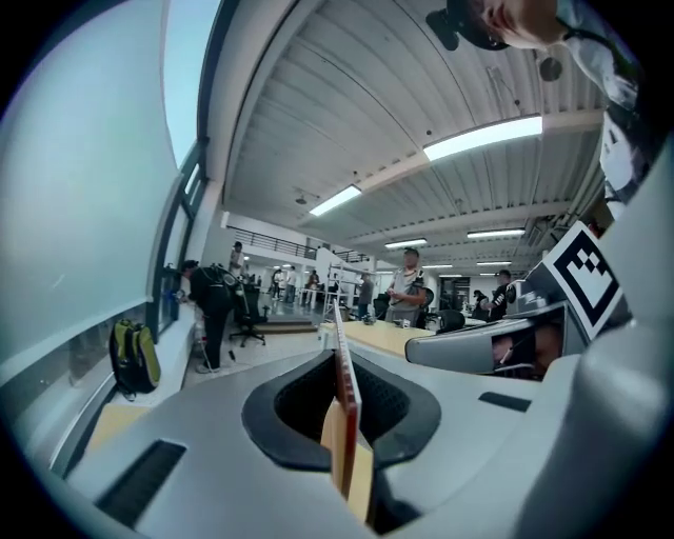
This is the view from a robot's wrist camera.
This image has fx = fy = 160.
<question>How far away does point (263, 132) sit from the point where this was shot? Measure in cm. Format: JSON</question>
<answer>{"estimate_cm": 142.9}</answer>
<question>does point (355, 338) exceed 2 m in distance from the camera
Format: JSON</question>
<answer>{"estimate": false}</answer>
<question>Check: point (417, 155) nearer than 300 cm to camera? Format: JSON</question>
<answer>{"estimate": true}</answer>
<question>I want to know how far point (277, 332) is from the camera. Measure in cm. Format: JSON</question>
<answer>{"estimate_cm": 309.8}</answer>
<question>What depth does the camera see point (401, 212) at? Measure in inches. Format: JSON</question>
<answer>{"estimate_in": 118.4}</answer>
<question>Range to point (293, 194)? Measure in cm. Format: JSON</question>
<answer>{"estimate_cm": 280.4}</answer>
